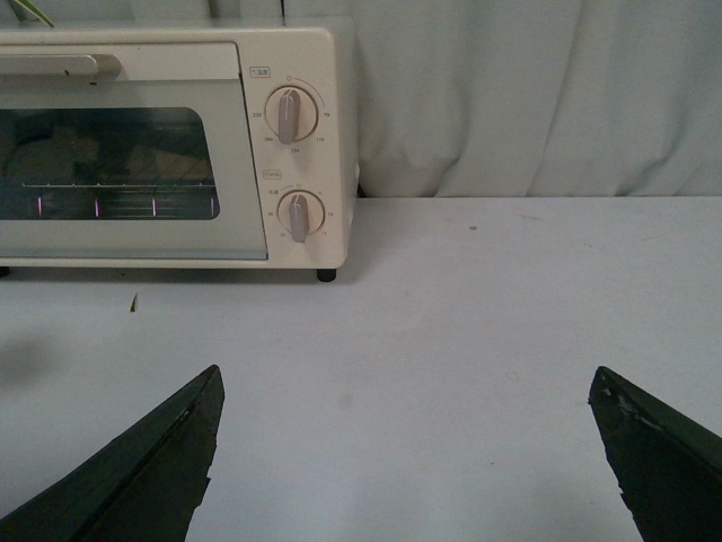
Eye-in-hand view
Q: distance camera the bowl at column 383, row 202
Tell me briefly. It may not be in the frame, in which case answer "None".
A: None
